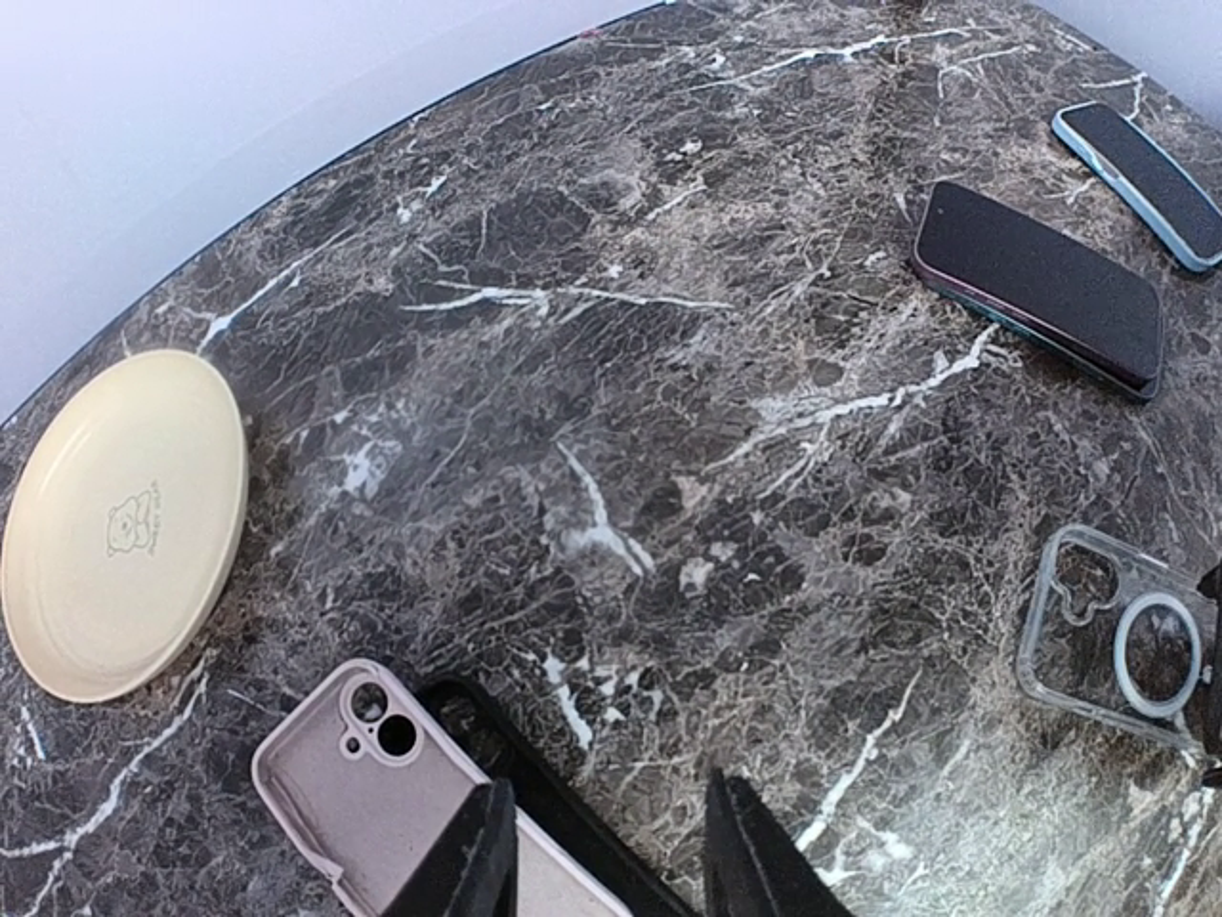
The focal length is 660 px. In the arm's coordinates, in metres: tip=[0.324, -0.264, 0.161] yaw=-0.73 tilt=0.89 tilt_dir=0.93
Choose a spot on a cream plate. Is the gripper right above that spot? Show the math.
Cream plate: at (128, 501)
Going straight down, the gripper lands at: (650, 783)
Offset right in the image ~ -0.284 m
Offset up in the image ~ 0.126 m
Image right, in the arm's axes = (cos(yaw), sin(yaw)) = (cos(-0.73), sin(-0.73)) = (0.745, -0.667)
Image up, in the arm's axes = (-sin(yaw), cos(yaw)) = (0.667, 0.745)
Move = offset right * image right + offset up * image up = -0.284 * (0.745, -0.667) + 0.126 * (0.667, 0.745) = (-0.128, 0.283) m
New position = tip + move = (0.324, -0.264) + (-0.128, 0.283) = (0.196, 0.019) m
Length of the move = sqrt((-0.128)**2 + 0.283**2) = 0.311 m
Lined up (within 0.02 m)? 0.311 >= 0.02, so no
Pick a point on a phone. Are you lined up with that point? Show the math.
Phone: at (982, 253)
Going straight down, the gripper lands at: (650, 783)
Offset right in the image ~ 0.180 m
Offset up in the image ~ 0.223 m
Image right, in the arm's axes = (cos(yaw), sin(yaw)) = (cos(-0.73), sin(-0.73)) = (0.745, -0.667)
Image up, in the arm's axes = (-sin(yaw), cos(yaw)) = (0.667, 0.745)
Move = offset right * image right + offset up * image up = 0.180 * (0.745, -0.667) + 0.223 * (0.667, 0.745) = (0.283, 0.046) m
New position = tip + move = (0.324, -0.264) + (0.283, 0.046) = (0.607, -0.218) m
Length of the move = sqrt(0.283**2 + 0.046**2) = 0.287 m
Lined up (within 0.02 m)? 0.287 >= 0.02, so no
